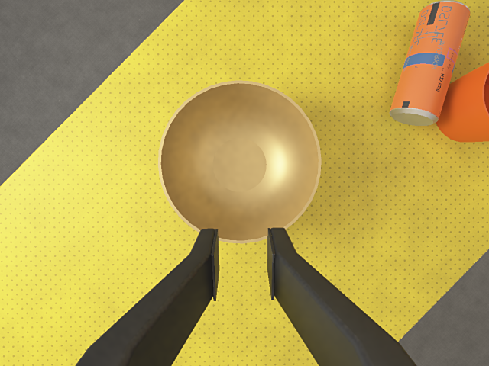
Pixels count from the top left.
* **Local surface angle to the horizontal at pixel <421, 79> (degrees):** 32°
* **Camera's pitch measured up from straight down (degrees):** 2°
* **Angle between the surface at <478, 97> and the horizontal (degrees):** 89°
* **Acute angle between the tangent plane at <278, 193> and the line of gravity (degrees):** 44°
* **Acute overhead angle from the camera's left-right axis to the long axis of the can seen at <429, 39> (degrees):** 73°
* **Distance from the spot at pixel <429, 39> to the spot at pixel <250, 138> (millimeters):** 230 millimeters
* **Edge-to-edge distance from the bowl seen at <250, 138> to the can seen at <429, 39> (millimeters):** 113 millimeters
